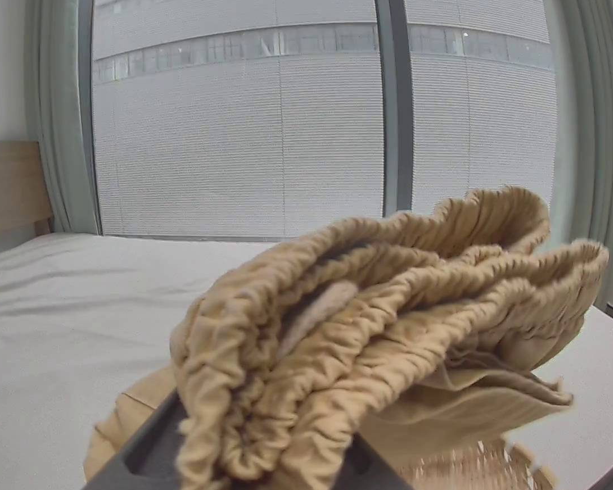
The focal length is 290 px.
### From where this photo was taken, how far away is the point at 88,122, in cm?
104.6 centimeters.

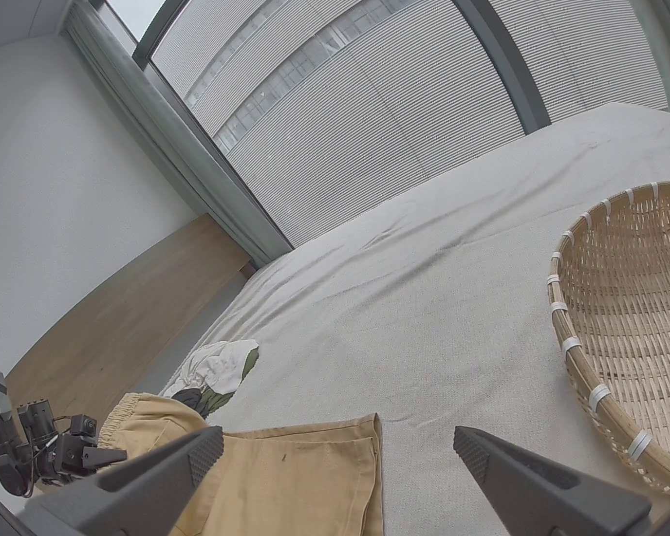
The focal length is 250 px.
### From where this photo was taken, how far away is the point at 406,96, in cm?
98.5 centimeters.

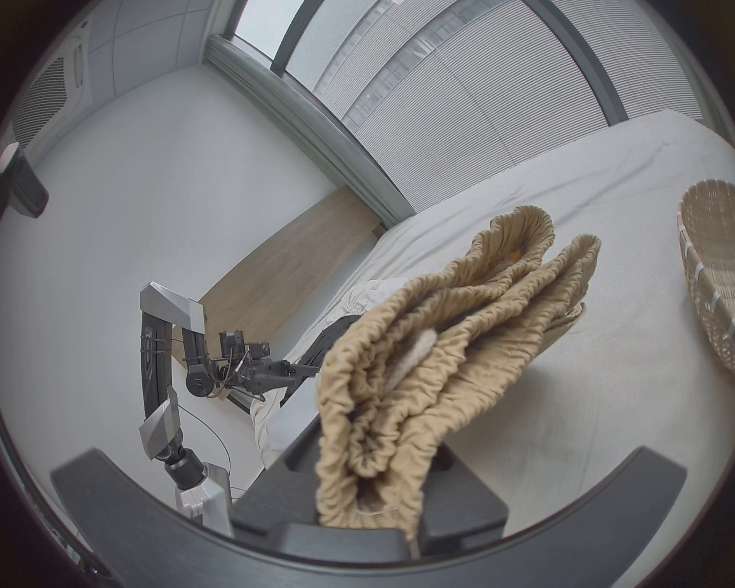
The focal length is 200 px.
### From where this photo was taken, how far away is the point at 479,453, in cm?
16.7 centimeters.

